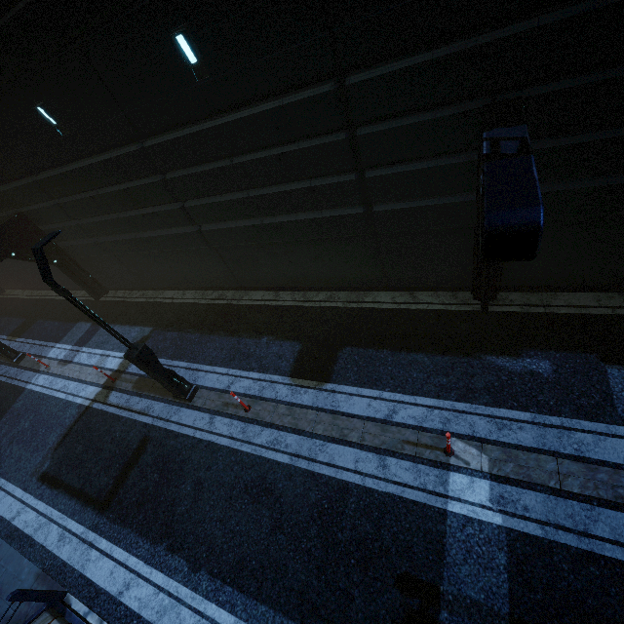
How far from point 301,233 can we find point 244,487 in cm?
696

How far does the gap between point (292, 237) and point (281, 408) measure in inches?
199

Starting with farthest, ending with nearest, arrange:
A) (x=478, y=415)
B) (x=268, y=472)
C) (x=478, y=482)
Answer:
(x=268, y=472) → (x=478, y=415) → (x=478, y=482)

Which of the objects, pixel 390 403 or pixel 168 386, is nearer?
pixel 390 403

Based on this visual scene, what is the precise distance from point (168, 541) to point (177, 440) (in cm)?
246

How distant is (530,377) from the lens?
702 cm

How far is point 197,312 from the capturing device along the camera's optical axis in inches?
506

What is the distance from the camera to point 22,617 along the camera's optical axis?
7164mm

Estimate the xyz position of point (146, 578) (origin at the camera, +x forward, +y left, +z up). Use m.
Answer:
(6.86, 3.63, -5.86)

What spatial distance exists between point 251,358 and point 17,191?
1174cm

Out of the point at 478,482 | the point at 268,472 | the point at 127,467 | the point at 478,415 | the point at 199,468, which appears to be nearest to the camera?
the point at 478,482

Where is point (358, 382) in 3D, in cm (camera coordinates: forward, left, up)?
(834, -124, -189)

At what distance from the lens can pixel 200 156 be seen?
8391mm

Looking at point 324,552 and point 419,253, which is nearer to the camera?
point 324,552

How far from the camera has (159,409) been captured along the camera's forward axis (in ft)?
32.8

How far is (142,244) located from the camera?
12.4 m

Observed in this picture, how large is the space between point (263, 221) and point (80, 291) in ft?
48.1

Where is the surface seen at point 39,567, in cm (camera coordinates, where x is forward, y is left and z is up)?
(782, 683, -642)

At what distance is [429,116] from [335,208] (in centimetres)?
301

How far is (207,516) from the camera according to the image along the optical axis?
7324 millimetres

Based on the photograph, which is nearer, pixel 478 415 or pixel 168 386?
pixel 478 415

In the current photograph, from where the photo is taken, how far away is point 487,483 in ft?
19.8

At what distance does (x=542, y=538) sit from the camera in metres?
5.28
